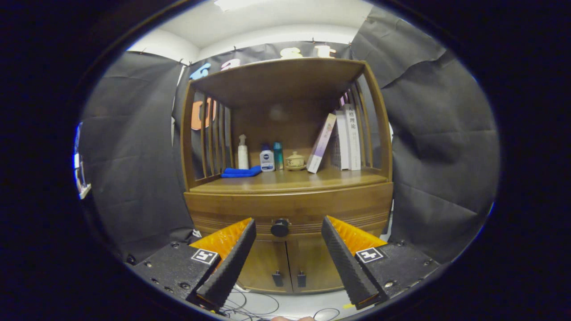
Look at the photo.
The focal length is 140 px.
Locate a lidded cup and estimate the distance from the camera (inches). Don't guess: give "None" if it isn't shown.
column 295, row 162, 22.6 inches
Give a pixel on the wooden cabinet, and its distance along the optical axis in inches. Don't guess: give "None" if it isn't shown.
column 290, row 201, 11.9 inches
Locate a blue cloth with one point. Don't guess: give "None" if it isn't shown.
column 241, row 171
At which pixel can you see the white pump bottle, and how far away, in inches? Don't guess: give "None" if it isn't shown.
column 242, row 153, 24.4 inches
